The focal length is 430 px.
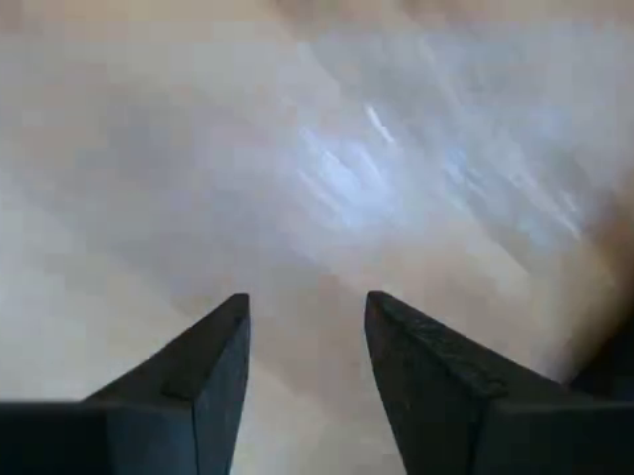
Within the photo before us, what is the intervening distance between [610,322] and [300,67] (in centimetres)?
18.0

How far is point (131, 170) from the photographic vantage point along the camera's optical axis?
132 mm

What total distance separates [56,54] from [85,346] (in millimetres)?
93

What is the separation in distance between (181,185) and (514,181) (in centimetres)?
12.8

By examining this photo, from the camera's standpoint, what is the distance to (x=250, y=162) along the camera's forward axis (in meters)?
0.14

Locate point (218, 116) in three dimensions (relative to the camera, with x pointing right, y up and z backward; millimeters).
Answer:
(-32, 40, -138)

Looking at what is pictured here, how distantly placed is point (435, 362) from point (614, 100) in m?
0.17

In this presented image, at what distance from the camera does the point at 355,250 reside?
16.0cm

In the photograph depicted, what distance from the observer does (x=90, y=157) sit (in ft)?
0.42

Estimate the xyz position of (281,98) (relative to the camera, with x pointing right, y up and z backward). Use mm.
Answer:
(-12, 47, -143)

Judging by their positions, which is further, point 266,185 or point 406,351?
point 266,185

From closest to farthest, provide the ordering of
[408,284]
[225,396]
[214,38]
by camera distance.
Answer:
1. [225,396]
2. [214,38]
3. [408,284]

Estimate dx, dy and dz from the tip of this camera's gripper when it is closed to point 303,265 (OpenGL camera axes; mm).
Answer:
(-5, 9, -45)

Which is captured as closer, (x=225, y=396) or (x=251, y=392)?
(x=225, y=396)

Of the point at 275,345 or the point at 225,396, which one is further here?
the point at 275,345

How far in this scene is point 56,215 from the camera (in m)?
0.13

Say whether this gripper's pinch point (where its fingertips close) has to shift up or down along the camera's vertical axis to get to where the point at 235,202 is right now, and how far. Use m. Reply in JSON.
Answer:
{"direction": "up", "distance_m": 0.031}

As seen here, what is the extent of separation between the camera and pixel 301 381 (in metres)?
0.16

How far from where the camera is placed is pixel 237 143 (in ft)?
0.46

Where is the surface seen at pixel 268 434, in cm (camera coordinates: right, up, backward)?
(-1.9, -7.5, -16.1)

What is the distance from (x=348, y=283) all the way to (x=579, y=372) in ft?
0.42

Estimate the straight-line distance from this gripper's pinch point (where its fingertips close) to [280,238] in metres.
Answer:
0.05

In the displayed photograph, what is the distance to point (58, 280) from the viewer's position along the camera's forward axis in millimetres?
130

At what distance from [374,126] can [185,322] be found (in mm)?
96

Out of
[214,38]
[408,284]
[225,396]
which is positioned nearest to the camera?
[225,396]

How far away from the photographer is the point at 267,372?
157 mm

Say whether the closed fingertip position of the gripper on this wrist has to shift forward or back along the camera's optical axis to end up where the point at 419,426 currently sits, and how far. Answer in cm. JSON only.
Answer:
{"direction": "back", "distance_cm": 3.1}
